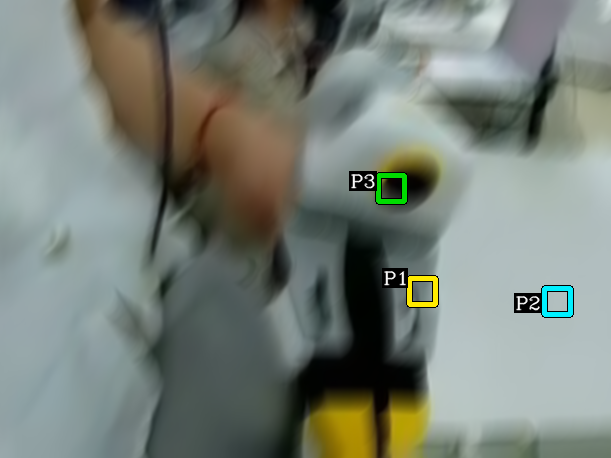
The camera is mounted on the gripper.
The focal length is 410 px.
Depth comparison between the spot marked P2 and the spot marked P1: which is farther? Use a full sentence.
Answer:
Between the spot marked P2 and the spot marked P1, the more distant from the lens is the spot marked P2.
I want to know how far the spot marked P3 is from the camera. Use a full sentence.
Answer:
The spot marked P3 is at a depth of 16.3 centimeters.
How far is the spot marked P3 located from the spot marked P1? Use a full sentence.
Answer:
The direct distance between the spot marked P3 and the spot marked P1 works out to 5.7 centimeters.
